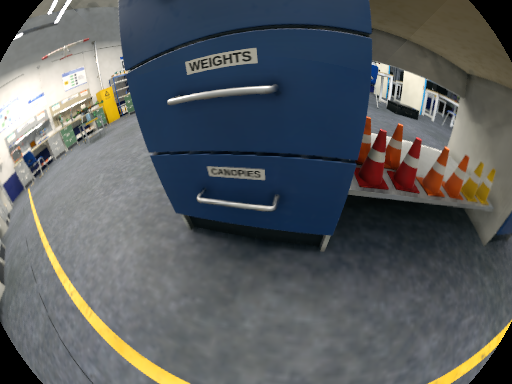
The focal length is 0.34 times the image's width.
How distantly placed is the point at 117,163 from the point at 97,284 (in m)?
1.25

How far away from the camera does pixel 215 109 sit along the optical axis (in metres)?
0.28

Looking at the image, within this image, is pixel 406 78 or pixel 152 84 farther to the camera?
pixel 406 78

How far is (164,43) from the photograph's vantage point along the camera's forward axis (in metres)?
0.20

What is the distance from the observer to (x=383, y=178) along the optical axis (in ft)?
1.57

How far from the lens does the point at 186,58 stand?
0.22 meters

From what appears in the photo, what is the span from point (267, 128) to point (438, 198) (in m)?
0.65

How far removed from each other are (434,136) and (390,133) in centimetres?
120.0

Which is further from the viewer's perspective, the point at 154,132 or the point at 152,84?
the point at 154,132

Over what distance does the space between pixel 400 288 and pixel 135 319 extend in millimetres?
818

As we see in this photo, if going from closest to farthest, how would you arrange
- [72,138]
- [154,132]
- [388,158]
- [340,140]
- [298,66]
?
[298,66]
[340,140]
[154,132]
[388,158]
[72,138]

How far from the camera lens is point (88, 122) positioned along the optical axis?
7.742 feet

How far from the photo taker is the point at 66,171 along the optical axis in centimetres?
148.8

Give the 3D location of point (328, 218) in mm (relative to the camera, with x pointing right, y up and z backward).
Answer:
(172, -63, -382)

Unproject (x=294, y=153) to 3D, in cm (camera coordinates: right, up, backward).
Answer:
(7.0, 7.0, -30.3)

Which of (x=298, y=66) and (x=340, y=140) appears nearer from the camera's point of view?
(x=298, y=66)

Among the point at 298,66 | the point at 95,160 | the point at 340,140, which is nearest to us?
the point at 298,66

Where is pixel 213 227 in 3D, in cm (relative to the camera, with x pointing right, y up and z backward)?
(-15.0, -12.5, -59.0)

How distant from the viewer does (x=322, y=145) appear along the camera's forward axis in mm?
278

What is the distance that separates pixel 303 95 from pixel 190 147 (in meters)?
0.25

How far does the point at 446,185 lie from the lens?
39.1 centimetres

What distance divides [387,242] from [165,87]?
791 mm

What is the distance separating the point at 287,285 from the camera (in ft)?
1.41
